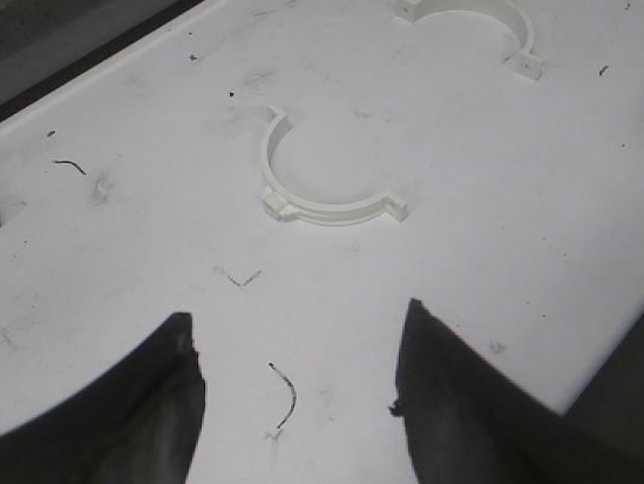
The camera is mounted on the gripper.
Compared with pixel (435, 335), is pixel (226, 89) closer to the camera? (yes/no)
no
Compared with pixel (404, 203), is pixel (192, 469) closer to the camera? (yes/no)
yes
Compared with pixel (555, 213), is pixel (384, 396) closer to the camera? (yes/no)
yes
What's the camera's distance to pixel (583, 7)? Use a full sentence.
Along the camera's viewing axis, pixel (583, 7) is 0.561 meters out.
Pixel (583, 7) from pixel (384, 396), distance? Tell me briefly.
Straight-line distance, pixel (583, 7) to pixel (384, 396): 0.432 meters.
